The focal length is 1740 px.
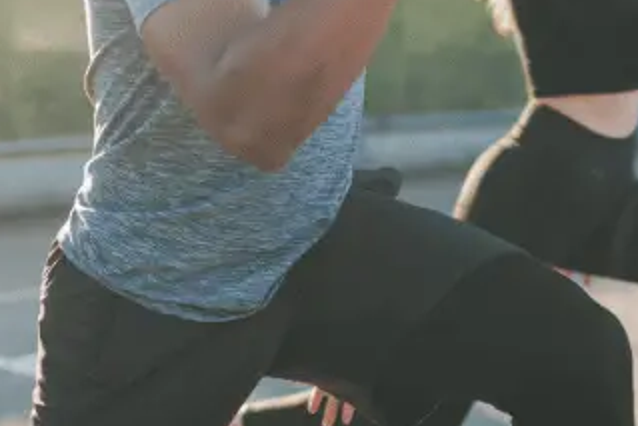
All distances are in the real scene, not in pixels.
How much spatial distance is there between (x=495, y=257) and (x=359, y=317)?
22cm

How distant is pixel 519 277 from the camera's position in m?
2.50

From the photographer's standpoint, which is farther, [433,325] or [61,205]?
[61,205]

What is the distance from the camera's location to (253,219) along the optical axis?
2.41 meters

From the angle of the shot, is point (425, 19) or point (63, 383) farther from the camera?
point (425, 19)

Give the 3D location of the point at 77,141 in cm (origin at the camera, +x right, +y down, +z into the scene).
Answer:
(-162, -48, 1167)

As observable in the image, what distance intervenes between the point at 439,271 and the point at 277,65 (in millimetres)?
654

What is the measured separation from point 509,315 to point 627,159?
5.02ft

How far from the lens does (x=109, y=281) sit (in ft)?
7.97

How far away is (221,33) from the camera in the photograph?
2.01 meters

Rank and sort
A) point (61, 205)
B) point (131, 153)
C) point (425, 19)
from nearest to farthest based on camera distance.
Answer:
1. point (131, 153)
2. point (61, 205)
3. point (425, 19)

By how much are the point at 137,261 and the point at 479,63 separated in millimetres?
12555

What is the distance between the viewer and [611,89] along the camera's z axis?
3.78m

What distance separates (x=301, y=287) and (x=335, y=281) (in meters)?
0.05

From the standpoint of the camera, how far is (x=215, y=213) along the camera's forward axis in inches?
93.7

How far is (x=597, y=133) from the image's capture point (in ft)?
12.6

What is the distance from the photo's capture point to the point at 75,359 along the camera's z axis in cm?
242

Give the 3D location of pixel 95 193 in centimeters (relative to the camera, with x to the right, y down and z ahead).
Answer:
(-32, -3, 248)

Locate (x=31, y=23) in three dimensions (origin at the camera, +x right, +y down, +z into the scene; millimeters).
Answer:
(-1936, -1278, 11692)

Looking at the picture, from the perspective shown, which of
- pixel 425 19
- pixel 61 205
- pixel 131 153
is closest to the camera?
pixel 131 153

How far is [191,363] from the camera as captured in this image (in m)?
2.40

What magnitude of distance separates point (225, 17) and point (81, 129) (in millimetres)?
10076

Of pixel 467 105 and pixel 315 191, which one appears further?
pixel 467 105
